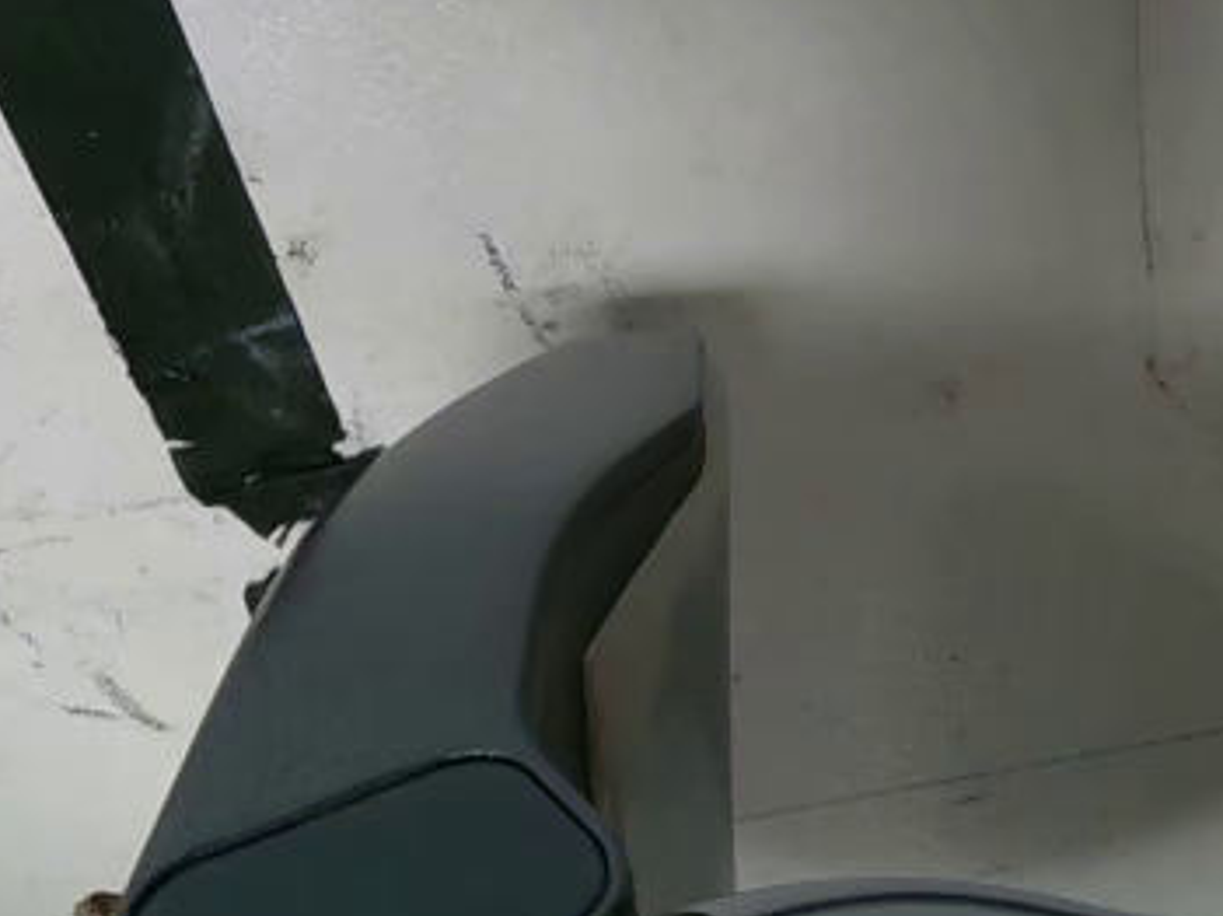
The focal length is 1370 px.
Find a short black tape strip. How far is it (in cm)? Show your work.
Location: (96, 106)
Opposite edges: (9, 128), (189, 52)
Apparent size = √((189 - 9)² + (128 - 52)²) = 195 px
True size ≈ 2.0 cm
Distance from the camera = focal length · true size / apparent size = 1370 · 2.0 / 195 = 14.1 cm
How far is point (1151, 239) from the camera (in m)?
0.147
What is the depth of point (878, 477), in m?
0.161
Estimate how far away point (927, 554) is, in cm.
16.9
